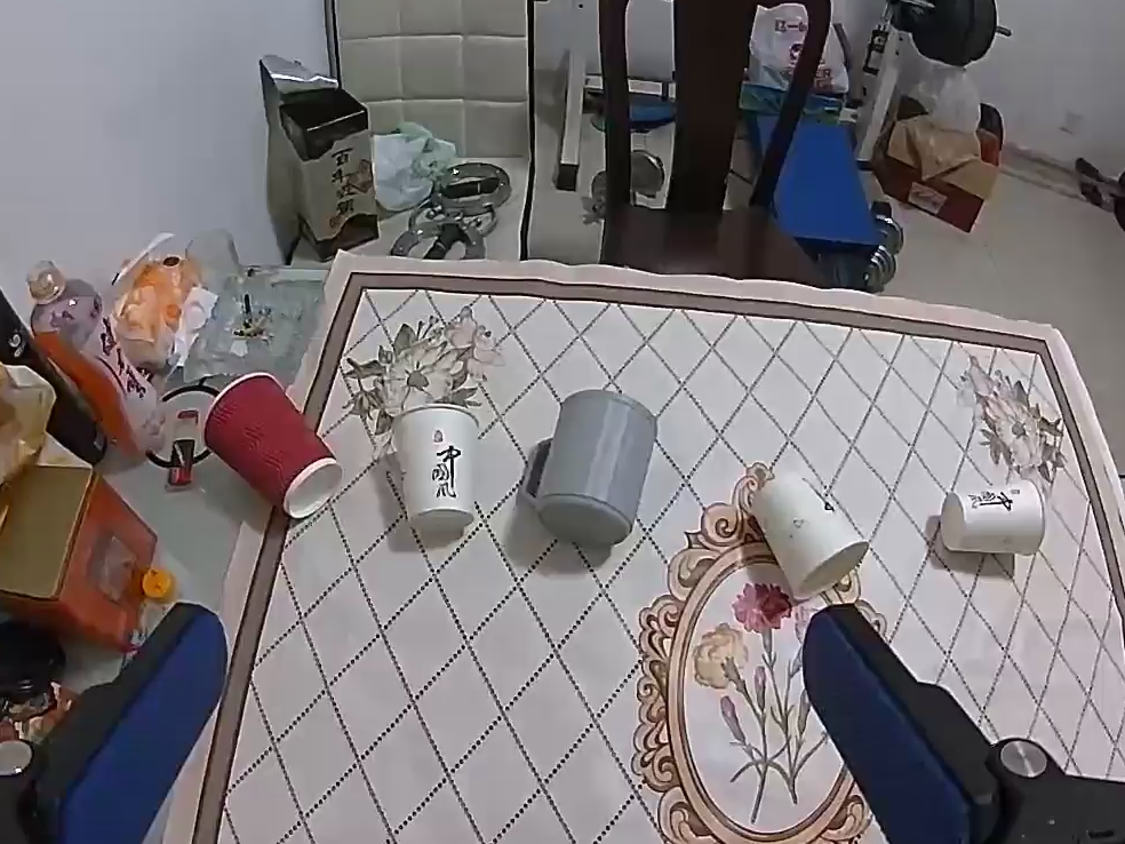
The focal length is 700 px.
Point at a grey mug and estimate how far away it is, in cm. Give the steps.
Pixel: (584, 476)
Opposite edges: (567, 540), (609, 391)
Span in the image = sqrt((609 - 567)**2 + (540 - 391)**2) = 155 px
Real span ~ 12.3 cm
Distance from the camera = focal length * real span / span in the image = 700 * 12.3 / 155 = 55.5 cm
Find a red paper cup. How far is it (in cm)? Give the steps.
Pixel: (254, 424)
Opposite edges: (222, 390), (319, 507)
Span in the image = sqrt((319 - 222)**2 + (507 - 390)**2) = 152 px
Real span ~ 13.0 cm
Distance from the camera = focal length * real span / span in the image = 700 * 13.0 / 152 = 59.9 cm
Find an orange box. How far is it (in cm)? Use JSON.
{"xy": [70, 558], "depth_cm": 43.9}
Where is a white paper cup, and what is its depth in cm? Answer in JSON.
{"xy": [1004, 523], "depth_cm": 50.1}
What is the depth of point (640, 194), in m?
1.706
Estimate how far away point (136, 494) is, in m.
0.599
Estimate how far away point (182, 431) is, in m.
0.632
